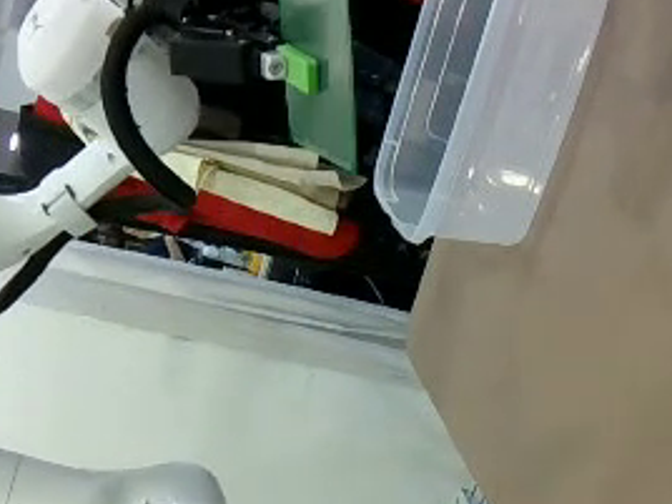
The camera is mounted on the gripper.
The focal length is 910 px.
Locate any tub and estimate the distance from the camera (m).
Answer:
(492, 53), 0.7 metres
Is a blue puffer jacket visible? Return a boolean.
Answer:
false
